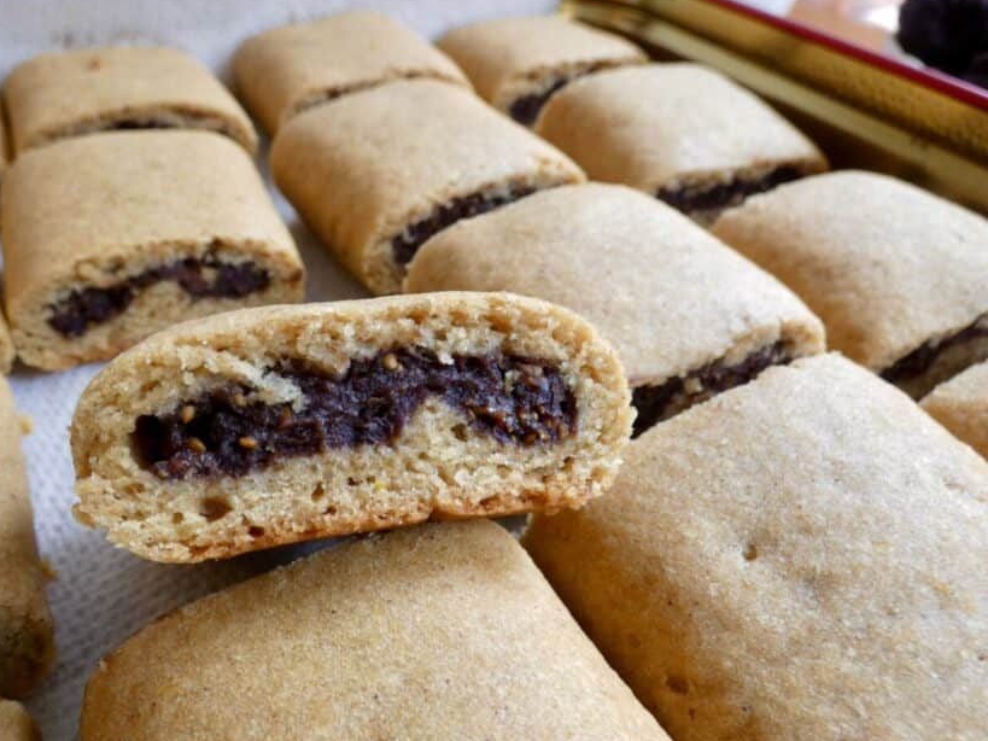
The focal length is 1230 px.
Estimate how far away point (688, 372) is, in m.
0.119
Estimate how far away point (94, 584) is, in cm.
12.0
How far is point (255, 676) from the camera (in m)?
0.094
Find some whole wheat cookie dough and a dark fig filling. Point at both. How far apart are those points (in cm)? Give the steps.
Whole wheat cookie dough: pixel (348, 422), depth: about 10.0 cm
Dark fig filling: pixel (356, 413), depth: about 10.0 cm
Difference across the image: about 0.1 cm
Depth difference = 10.0 - 10.0 = 0.0 cm
Total distance = sqrt(difference across the image^2 + depth difference^2) = sqrt(0.1^2 + 0.0^2) = 0.1 cm
